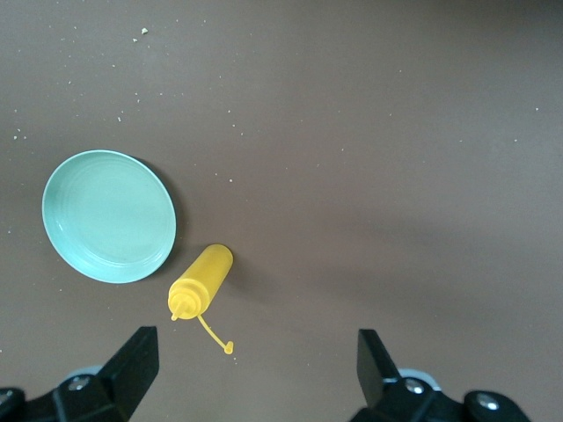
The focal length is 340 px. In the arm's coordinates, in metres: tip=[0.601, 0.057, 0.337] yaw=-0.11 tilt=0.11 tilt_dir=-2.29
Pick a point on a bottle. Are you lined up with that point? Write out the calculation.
Bottle: pixel (192, 292)
Where the gripper would land: (287, 207)
Offset right in the picture ~ -0.101 m
Offset up in the picture ~ -0.069 m
Picture right, in the arm's axes = (cos(yaw), sin(yaw)) = (cos(-0.11), sin(-0.11)) = (0.994, -0.110)
Picture up, in the arm's axes = (-sin(yaw), cos(yaw)) = (0.110, 0.994)
Move = offset right * picture right + offset up * picture up = -0.101 * (0.994, -0.110) + (-0.069) * (0.110, 0.994) = (-0.108, -0.057) m
Target = tip + move = (0.601, 0.057) + (-0.108, -0.057) = (0.493, 0.000) m
Distance to move = sqrt((-0.108)**2 + (-0.057)**2) = 0.122 m
Lined up (within 0.02 m)? 0.122 >= 0.02, so no
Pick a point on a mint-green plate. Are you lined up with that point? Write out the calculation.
Mint-green plate: pixel (108, 210)
Where the gripper would land: (287, 207)
Offset right in the picture ~ -0.267 m
Offset up in the picture ~ -0.002 m
Picture right, in the arm's axes = (cos(yaw), sin(yaw)) = (cos(-0.11), sin(-0.11)) = (0.994, -0.110)
Picture up, in the arm's axes = (-sin(yaw), cos(yaw)) = (0.110, 0.994)
Move = offset right * picture right + offset up * picture up = -0.267 * (0.994, -0.110) + (-0.002) * (0.110, 0.994) = (-0.266, 0.027) m
Target = tip + move = (0.601, 0.057) + (-0.266, 0.027) = (0.335, 0.084) m
Distance to move = sqrt((-0.266)**2 + 0.027**2) = 0.267 m
Lined up (within 0.02 m)? 0.267 >= 0.02, so no
